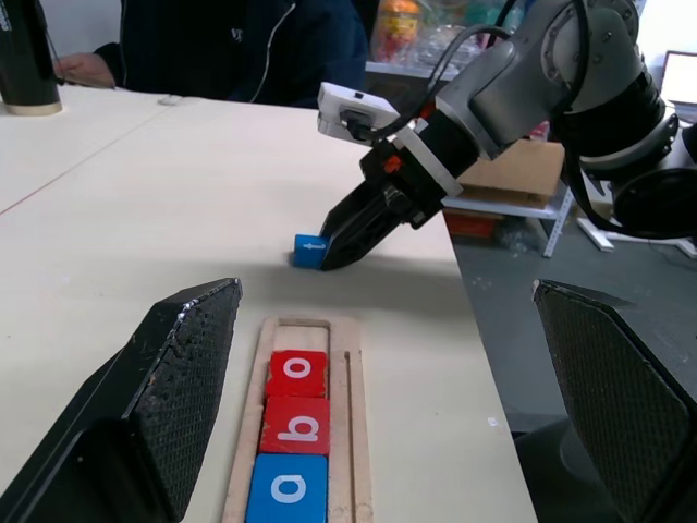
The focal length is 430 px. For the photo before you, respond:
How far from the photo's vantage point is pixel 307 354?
0.239m

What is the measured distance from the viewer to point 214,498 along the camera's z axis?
17.9cm

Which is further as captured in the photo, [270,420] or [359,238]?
[359,238]

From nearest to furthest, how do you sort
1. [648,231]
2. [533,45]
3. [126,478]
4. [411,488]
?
1. [126,478]
2. [411,488]
3. [533,45]
4. [648,231]

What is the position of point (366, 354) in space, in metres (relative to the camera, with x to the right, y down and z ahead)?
(0.012, 0.056, 0.262)

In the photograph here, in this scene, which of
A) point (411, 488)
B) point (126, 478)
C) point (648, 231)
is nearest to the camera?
point (126, 478)

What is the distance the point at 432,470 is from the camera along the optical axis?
0.202 m

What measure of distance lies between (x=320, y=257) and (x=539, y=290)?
0.763 feet

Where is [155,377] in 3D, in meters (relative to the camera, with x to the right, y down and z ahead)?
(-0.028, 0.017, 0.063)

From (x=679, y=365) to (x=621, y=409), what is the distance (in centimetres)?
1.2

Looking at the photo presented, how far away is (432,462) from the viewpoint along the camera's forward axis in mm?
205

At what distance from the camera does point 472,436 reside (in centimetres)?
22.1

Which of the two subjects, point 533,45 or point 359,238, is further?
point 359,238

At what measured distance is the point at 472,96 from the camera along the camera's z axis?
0.890 ft

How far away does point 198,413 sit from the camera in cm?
7.7

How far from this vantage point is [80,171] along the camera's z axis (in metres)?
0.439

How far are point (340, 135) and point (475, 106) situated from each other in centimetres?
8.9

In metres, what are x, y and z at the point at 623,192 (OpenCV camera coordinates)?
(0.191, -0.048, 0.295)

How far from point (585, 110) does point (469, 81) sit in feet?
0.243

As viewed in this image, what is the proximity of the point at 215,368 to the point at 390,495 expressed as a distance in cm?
13.9

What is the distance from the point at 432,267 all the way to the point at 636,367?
0.951 feet

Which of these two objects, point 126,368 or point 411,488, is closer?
point 126,368

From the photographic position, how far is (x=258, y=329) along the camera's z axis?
0.270 metres
